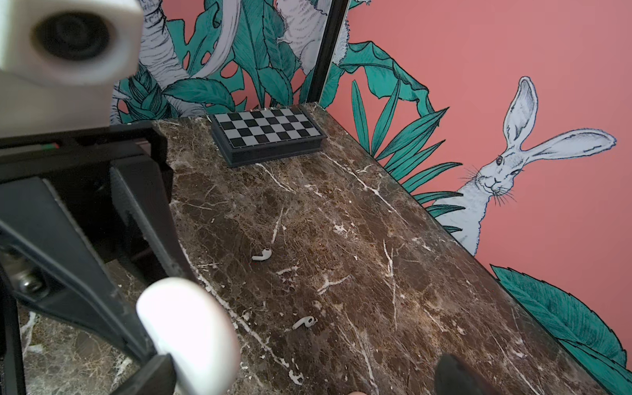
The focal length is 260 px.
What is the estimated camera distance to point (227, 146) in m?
0.530

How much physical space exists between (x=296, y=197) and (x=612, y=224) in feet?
1.743

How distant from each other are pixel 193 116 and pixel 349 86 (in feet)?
1.408

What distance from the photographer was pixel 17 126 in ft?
0.335

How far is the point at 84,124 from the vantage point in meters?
0.123

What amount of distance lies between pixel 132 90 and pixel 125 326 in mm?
610

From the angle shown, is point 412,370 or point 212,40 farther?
point 212,40

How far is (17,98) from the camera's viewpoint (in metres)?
0.093

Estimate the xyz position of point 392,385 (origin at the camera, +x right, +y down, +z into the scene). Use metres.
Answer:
(0.106, 0.247, 0.357)

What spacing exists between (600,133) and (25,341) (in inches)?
32.48

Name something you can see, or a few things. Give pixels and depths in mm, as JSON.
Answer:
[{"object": "marble", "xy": [378, 218], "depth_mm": 576}]

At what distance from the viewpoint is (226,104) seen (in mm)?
710

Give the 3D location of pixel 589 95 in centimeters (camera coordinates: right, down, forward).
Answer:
(42.4, -14.7, 44.6)

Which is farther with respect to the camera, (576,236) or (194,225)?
(576,236)

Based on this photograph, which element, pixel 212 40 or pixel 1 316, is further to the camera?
pixel 212 40

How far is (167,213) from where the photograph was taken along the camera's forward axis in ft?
0.405

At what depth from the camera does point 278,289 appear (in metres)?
0.399

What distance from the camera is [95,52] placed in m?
0.084
